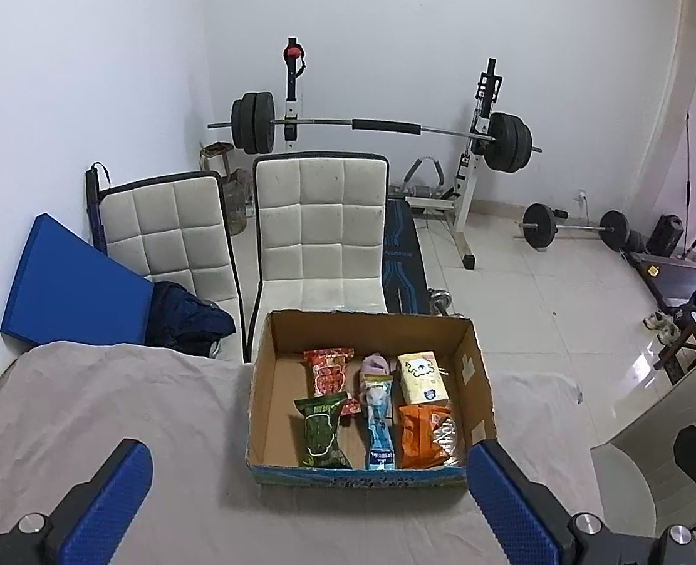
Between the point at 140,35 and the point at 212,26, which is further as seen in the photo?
the point at 212,26

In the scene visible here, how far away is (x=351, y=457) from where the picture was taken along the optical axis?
0.589 meters

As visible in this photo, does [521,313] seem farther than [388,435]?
Yes

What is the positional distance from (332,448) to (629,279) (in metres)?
3.045

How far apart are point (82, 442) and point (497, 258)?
7.985ft

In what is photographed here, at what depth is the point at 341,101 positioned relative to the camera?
2.192m

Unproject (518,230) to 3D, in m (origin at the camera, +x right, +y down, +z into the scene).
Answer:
(1.304, -0.421, 2.720)

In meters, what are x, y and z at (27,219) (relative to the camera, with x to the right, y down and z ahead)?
(-0.813, -0.193, 0.726)

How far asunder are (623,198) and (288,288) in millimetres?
3031

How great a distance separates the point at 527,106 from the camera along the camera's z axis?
2.210 m

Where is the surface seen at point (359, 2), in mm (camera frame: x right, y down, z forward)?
(114, -1638, 1794)

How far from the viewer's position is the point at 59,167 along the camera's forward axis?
33.32 inches

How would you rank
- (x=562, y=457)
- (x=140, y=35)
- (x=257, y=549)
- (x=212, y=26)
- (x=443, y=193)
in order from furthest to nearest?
(x=443, y=193) > (x=212, y=26) > (x=140, y=35) > (x=562, y=457) > (x=257, y=549)

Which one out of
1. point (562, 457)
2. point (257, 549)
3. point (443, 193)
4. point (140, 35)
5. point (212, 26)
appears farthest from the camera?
point (443, 193)

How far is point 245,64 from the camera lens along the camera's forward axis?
78.79 inches

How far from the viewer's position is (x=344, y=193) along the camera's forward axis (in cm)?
126.2

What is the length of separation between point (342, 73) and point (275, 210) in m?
1.329

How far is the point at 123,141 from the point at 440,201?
200.1cm

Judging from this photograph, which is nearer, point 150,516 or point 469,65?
point 150,516

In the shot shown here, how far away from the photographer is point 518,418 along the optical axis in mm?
657

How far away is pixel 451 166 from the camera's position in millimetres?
2468

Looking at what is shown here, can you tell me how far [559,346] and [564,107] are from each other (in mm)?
1656

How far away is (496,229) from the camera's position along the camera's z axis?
268.1 cm
